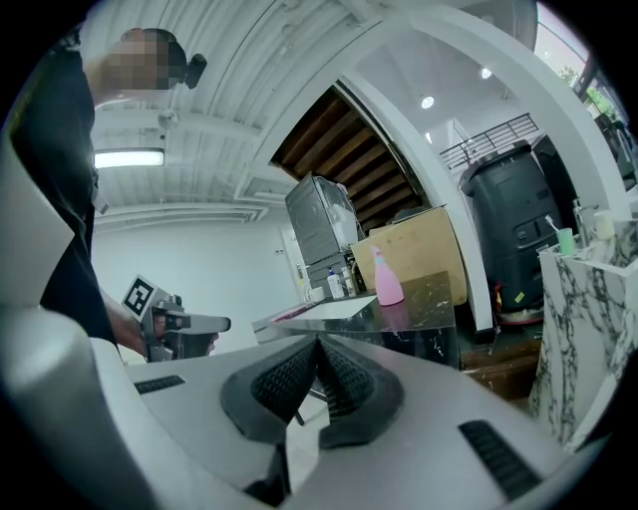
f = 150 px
- what is distance of the spot at pixel column 340, row 130 to the camera
- approximately 151 centimetres
- How far away does the spot at pixel column 233, row 162 sit from the point where this was shot?
- approximately 178 centimetres
- What is the true 3D distance from the spot at pixel column 236, row 183 to the spot at pixel column 340, row 130?
- approximately 178 centimetres
